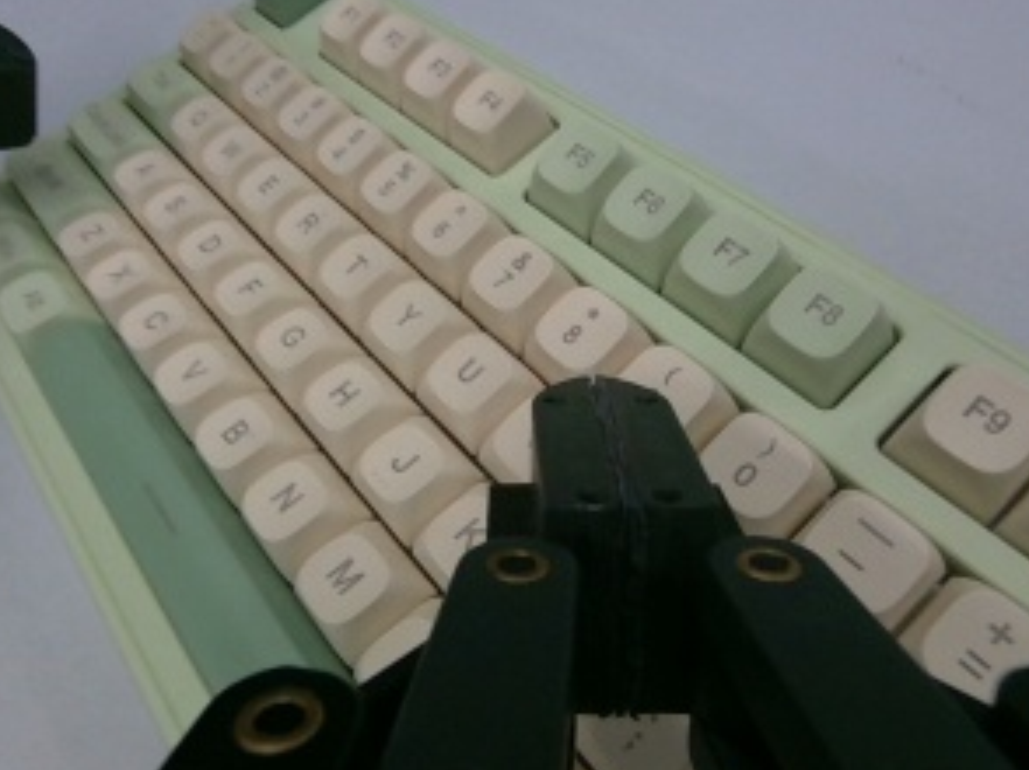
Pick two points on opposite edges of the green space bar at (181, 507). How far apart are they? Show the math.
Actual span ≈ 1.8 cm
Opposite edges: (128, 544), (215, 485)
Apparent span = √((215 - 128)² + (544 - 485)²) = 105 px
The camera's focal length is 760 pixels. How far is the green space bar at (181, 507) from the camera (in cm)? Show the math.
Distance = focal length × actual span / apparent span = 760 × 1.8 / 105 = 13.0 cm
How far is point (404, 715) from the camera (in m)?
0.05
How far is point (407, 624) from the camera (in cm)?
11.5
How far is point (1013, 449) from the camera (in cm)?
10.4
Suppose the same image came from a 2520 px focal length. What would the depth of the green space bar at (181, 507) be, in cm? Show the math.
Distance = focal length × actual span / apparent span = 2520 × 1.8 / 105 = 43.2 cm
